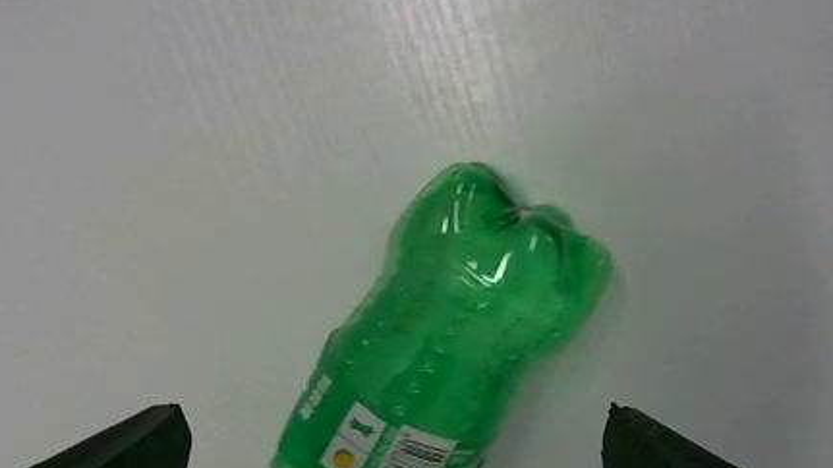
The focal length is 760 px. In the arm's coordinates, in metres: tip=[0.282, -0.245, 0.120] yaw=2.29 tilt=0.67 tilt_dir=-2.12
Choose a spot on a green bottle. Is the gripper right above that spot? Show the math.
Green bottle: pixel (489, 281)
Spot straight below the gripper: (445, 352)
Error right in the image ≈ 0.011 m
Error up in the image ≈ 0.020 m
Image right, in the arm's axes = (cos(yaw), sin(yaw)) = (cos(2.29), sin(2.29)) = (-0.659, 0.752)
Image up, in the arm's axes = (-sin(yaw), cos(yaw)) = (-0.752, -0.659)
Move = error right * image right + error up * image up = 0.011 * (-0.659, 0.752) + 0.020 * (-0.752, -0.659) = (-0.022, -0.005) m
Goal = tip + move = (0.282, -0.245) + (-0.022, -0.005) = (0.260, -0.250) m
Distance to move = sqrt((-0.022)^2 + (-0.005)^2) = 0.023 m
Lined up (within 0.02 m)? 0.023 >= 0.02, so no
